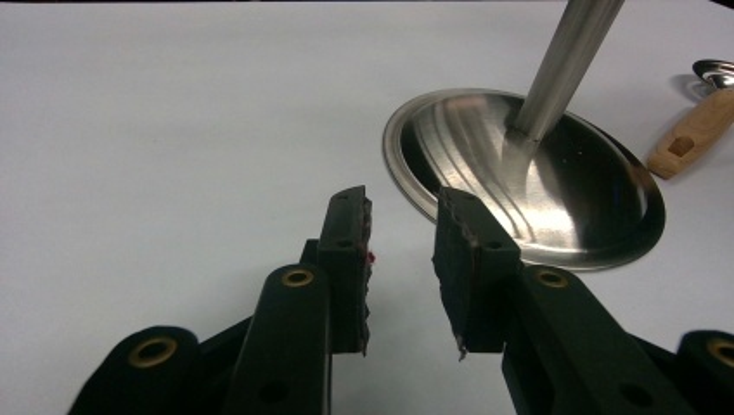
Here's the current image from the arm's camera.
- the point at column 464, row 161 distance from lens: 19 centimetres
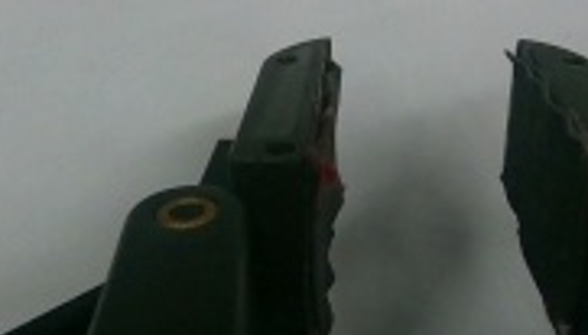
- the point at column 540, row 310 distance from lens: 11 centimetres
